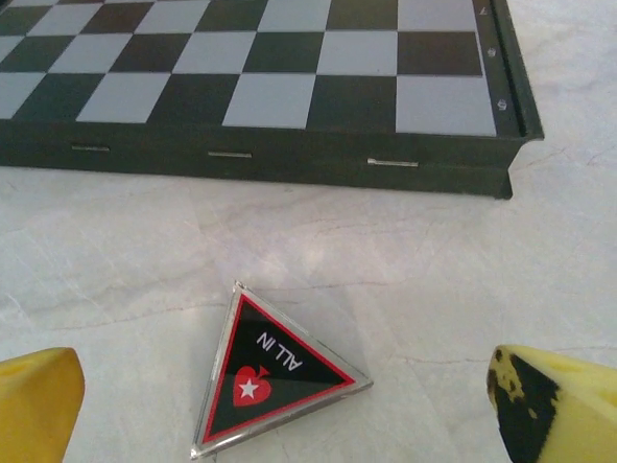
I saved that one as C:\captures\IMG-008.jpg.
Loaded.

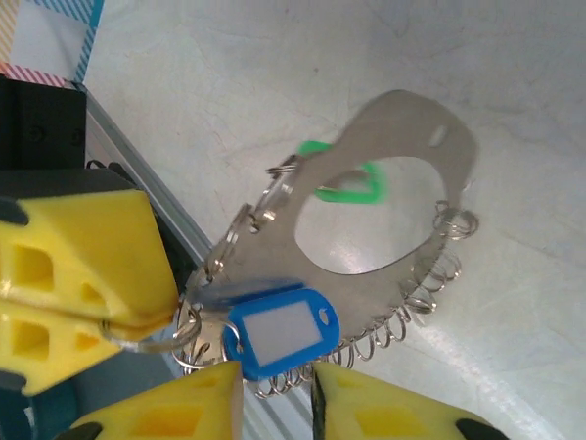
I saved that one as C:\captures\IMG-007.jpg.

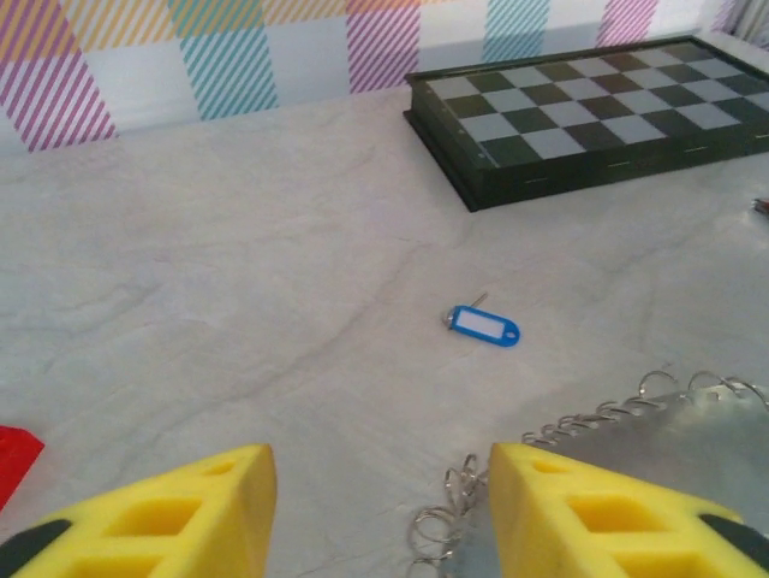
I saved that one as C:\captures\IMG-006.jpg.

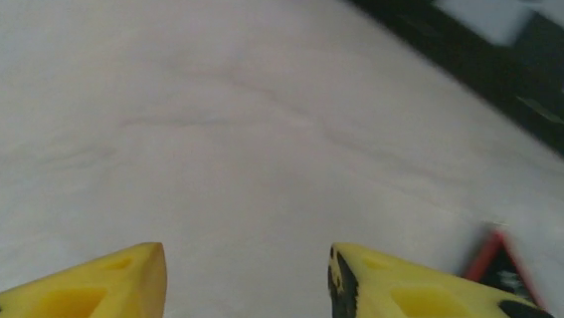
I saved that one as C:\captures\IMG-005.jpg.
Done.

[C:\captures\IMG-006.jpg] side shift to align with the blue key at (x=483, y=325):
7.0 centimetres to the right
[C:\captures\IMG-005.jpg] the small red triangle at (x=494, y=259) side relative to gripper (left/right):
Right
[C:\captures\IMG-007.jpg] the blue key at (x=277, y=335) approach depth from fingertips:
1.4 centimetres
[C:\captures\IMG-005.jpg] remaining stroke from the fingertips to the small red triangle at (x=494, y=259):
7.5 centimetres
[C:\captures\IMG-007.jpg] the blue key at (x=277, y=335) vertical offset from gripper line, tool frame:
0.3 centimetres up
